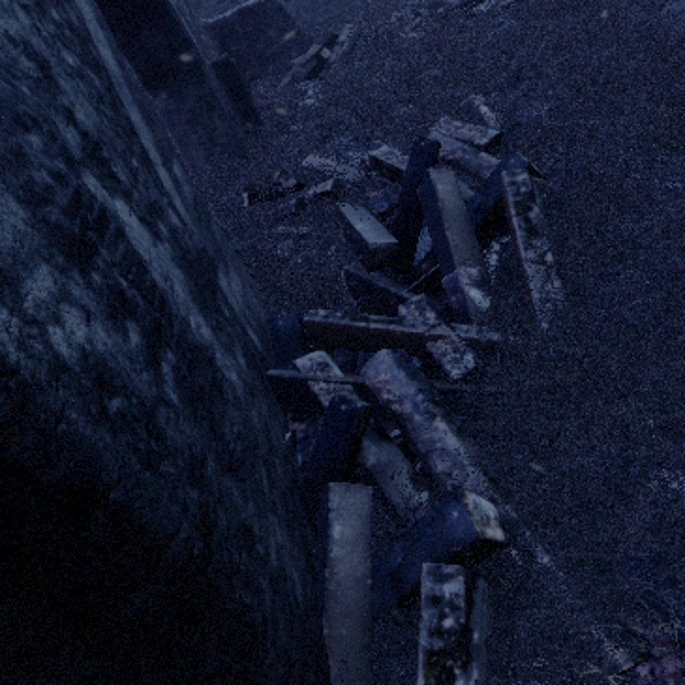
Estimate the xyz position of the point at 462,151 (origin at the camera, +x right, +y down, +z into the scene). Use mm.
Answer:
(992, -1595, 4990)

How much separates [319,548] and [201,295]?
1311 millimetres

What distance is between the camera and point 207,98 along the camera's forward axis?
25.6ft

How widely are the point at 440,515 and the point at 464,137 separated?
408 cm

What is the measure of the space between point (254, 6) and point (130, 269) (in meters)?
11.4

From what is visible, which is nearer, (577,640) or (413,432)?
(577,640)

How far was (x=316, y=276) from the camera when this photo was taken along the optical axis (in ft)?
14.8

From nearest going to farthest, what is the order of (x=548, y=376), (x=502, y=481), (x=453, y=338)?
(x=502, y=481) < (x=548, y=376) < (x=453, y=338)

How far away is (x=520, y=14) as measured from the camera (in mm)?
8178

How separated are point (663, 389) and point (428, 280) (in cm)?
192

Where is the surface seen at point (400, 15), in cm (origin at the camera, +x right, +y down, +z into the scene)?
(108, -616, 1123)

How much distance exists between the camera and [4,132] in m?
1.63

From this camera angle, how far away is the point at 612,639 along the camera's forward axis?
2.13m

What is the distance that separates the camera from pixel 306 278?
4.74m

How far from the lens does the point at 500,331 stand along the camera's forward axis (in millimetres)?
3144

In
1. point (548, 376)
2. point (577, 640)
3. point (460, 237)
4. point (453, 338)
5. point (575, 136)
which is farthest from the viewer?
point (575, 136)

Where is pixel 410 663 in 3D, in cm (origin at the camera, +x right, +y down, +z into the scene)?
(24, 114, 216)

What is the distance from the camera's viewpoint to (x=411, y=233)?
464cm

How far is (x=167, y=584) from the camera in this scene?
145 centimetres

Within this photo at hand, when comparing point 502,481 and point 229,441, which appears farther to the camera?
point 502,481

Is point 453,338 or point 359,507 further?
point 453,338

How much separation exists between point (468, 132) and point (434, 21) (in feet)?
16.6

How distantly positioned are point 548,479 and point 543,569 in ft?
1.19
